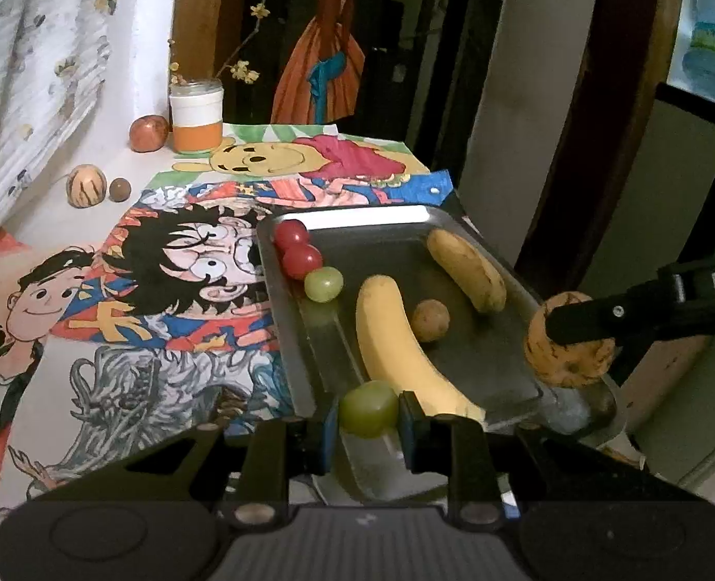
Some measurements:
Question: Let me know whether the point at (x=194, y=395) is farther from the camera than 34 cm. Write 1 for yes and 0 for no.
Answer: 0

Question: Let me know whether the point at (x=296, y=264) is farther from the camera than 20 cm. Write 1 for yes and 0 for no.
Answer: 1

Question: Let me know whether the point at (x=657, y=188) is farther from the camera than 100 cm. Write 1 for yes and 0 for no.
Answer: 0

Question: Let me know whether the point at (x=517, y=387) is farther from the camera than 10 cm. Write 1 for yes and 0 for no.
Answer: 1

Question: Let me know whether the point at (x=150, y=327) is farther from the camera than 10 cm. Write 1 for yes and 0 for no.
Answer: 1

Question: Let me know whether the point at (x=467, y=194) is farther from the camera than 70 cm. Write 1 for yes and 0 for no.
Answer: 1

